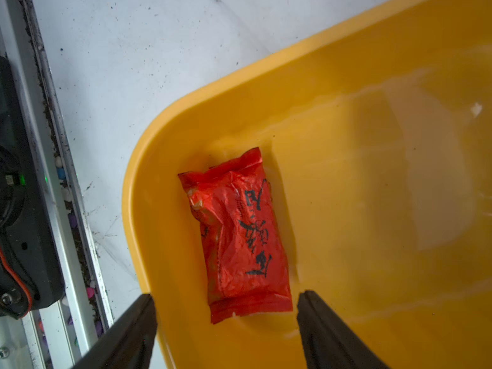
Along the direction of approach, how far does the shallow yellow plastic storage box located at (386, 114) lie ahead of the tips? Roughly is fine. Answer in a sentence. Looking down the gripper's axis, the fingertips are behind the shallow yellow plastic storage box by 8 cm.
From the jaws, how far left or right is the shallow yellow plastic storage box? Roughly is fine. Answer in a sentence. The off-center distance of the shallow yellow plastic storage box from the gripper centerline is 10 cm right.
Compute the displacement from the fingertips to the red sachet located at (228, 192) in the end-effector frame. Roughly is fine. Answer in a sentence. To land the fingertips on the red sachet, translate the gripper 0 cm right, 2 cm up and 5 cm forward.
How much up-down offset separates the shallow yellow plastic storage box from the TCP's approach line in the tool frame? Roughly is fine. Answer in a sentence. Viewed through the wrist-mounted camera, the shallow yellow plastic storage box is displaced vertically from the gripper's boresight by 6 cm up.
